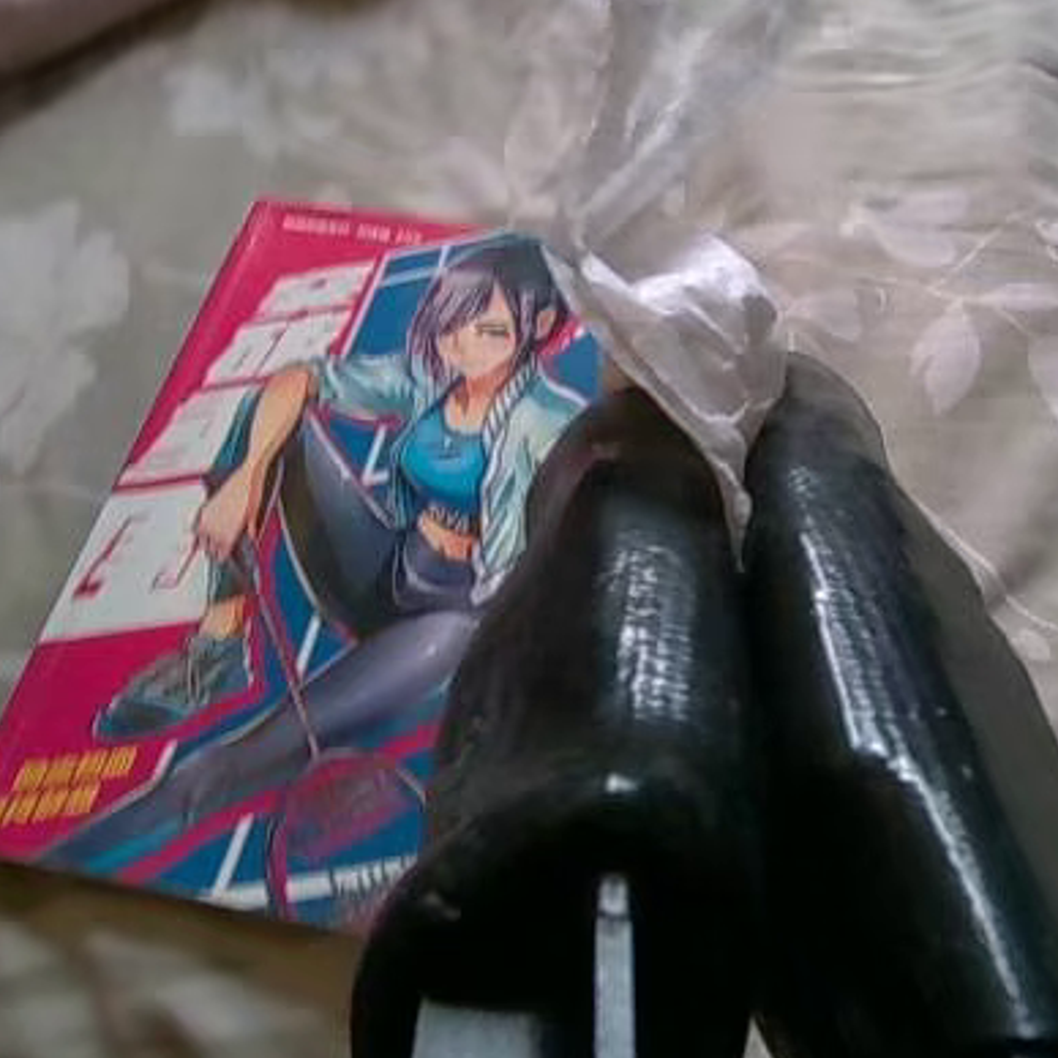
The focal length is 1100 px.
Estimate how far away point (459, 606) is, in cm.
29.4
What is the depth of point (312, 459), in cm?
32.1
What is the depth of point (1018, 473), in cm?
32.7
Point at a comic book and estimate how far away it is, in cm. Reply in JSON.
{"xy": [216, 734], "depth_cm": 28.0}
